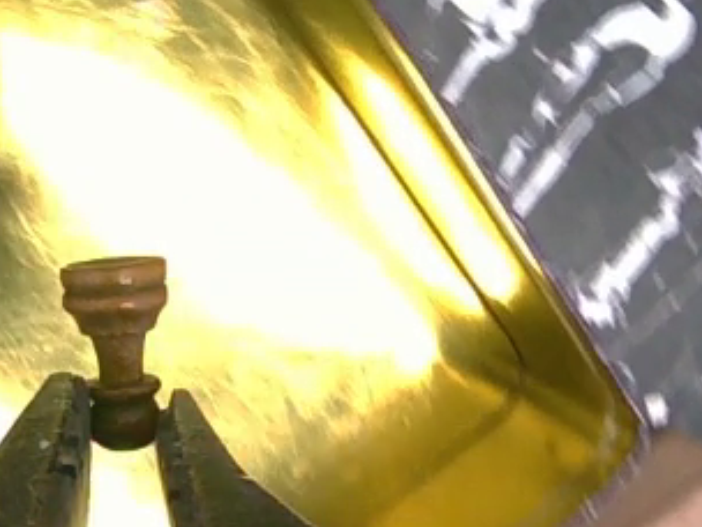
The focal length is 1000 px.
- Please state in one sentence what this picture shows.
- A gripper holds a small brown piece resembling a chess rook above a shiny, gold-coloured tray.
- Tell me how far into the scene the tray floor at pixel (262, 183) sits, measured from the camera.
- 235mm
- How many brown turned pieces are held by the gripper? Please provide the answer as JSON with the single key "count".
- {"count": 1}
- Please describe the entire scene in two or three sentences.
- Two dark gripper fingers at the lower left hold a turned brown piece that resembles a chess rook. Beneath it is a reflective golden tray with a raised rim and a very bright glare across its surface. Beyond the tray, at the upper right, lies a dark grey surface with white markings, and a blurred pinkish area is visible in the lower right corner.
